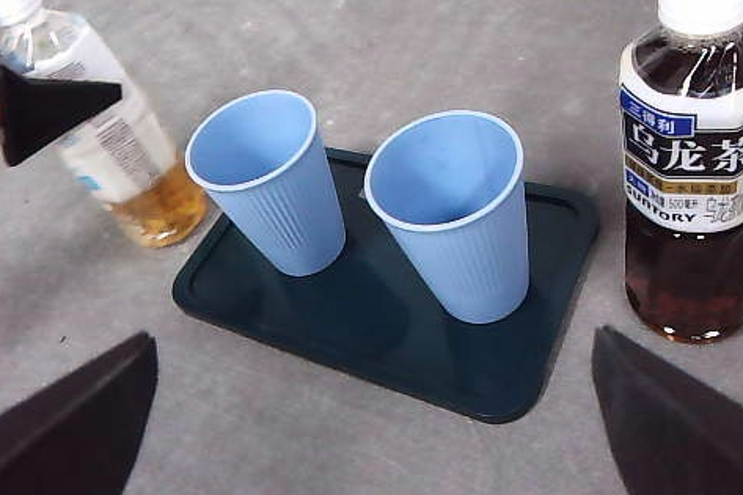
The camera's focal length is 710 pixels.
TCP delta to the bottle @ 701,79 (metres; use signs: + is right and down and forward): 0.119, -0.014, 0.151
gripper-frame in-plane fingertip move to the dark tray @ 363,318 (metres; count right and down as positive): -0.007, 0.166
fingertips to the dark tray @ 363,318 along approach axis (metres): 0.277
